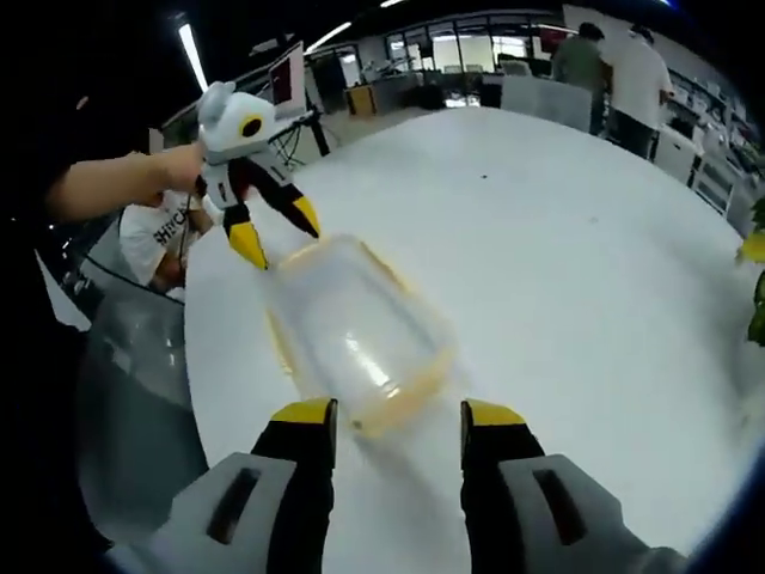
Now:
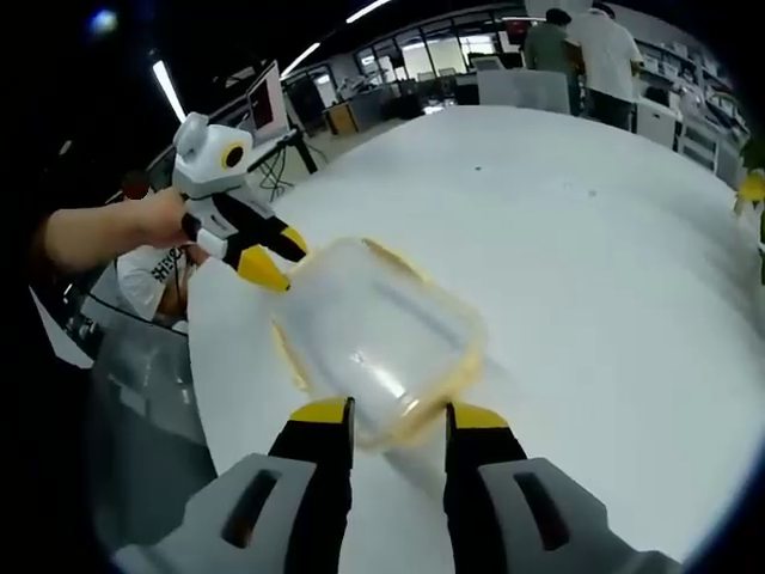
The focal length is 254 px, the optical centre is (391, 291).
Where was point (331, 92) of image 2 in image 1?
[355, 72]
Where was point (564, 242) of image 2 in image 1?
[552, 265]
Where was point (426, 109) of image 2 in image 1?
[447, 101]
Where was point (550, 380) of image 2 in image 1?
[510, 396]
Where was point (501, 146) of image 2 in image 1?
[511, 157]
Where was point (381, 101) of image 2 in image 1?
[404, 87]
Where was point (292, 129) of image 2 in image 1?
[309, 110]
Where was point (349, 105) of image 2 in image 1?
[371, 88]
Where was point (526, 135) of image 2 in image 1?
[539, 149]
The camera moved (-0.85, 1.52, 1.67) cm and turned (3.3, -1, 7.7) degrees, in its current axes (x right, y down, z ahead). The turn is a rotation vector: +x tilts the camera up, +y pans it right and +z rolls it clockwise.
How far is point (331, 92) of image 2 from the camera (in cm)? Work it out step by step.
In image 1: (355, 72)
Lens distortion: too large to triangulate
Estimated depth ~ 424.3 cm
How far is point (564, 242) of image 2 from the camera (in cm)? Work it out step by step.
In image 1: (552, 265)
Lens distortion: too large to triangulate
Estimated depth ~ 24.1 cm
